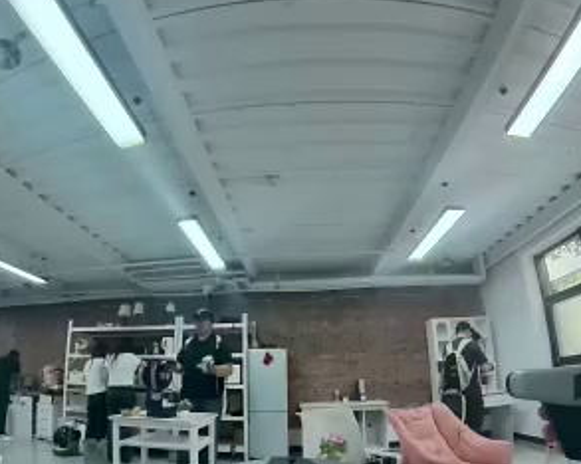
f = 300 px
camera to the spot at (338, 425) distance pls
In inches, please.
About 66.6 in from the camera.
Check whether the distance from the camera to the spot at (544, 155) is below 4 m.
Yes
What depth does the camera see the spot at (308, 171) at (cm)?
Approximately 280.8 cm.
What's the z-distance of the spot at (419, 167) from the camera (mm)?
I'd estimate 2755 mm.
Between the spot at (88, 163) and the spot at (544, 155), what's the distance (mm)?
4135 mm or so.
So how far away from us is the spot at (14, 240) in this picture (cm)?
Its depth is about 329.6 cm.
